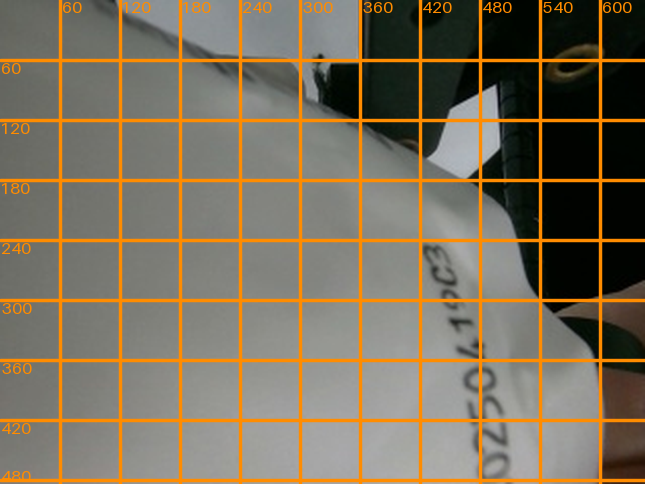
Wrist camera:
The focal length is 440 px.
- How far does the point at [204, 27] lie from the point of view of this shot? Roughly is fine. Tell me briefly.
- 175 mm.
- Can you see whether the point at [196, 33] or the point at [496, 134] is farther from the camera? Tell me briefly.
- That's the point at [496, 134].
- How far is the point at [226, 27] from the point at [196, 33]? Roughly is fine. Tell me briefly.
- Close to 14 mm.
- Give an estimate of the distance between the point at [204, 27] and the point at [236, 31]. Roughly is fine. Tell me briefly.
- Close to 15 mm.
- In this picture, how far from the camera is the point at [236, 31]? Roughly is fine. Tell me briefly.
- Roughly 185 mm.
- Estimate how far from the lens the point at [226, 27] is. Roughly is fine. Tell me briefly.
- It's 181 mm away.
